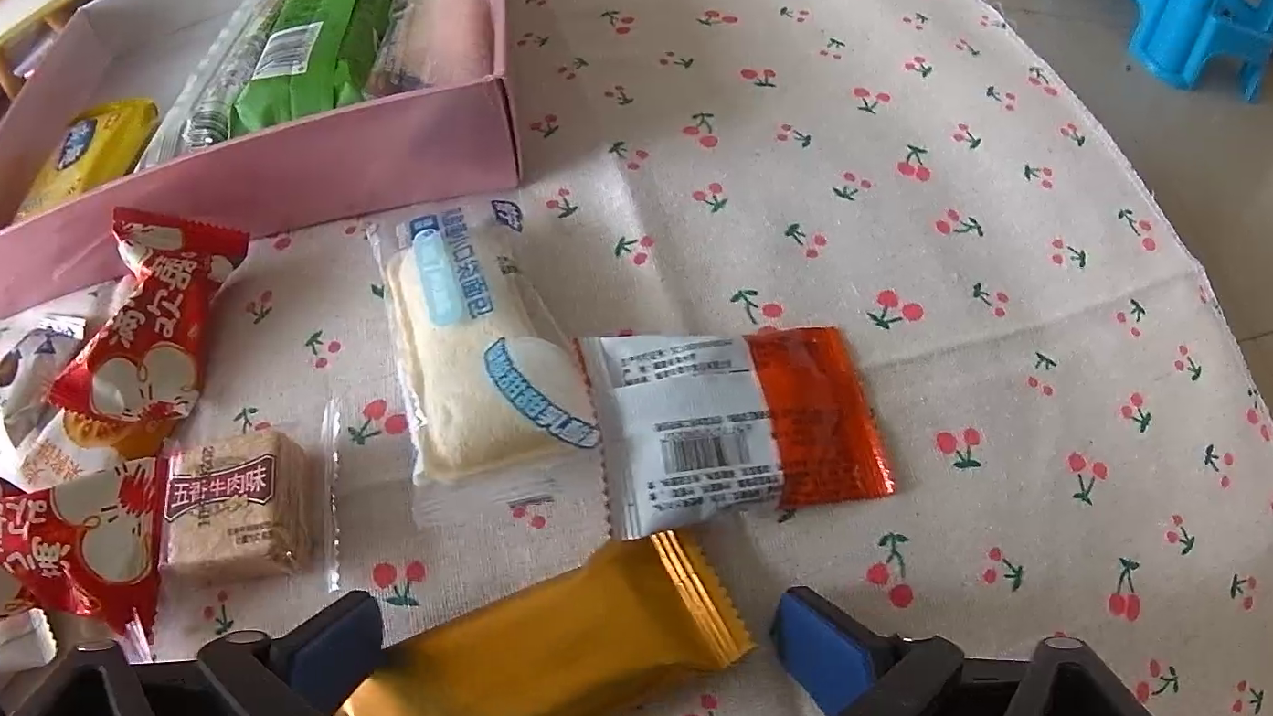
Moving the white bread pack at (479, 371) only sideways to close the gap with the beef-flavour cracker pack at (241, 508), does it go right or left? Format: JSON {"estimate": "left"}
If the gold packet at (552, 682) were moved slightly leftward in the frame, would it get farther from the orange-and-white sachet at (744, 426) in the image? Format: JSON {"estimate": "yes"}
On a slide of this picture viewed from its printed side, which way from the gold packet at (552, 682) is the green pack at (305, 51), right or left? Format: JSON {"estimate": "left"}
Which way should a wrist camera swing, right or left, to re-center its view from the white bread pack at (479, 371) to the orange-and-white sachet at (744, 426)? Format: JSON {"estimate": "right"}
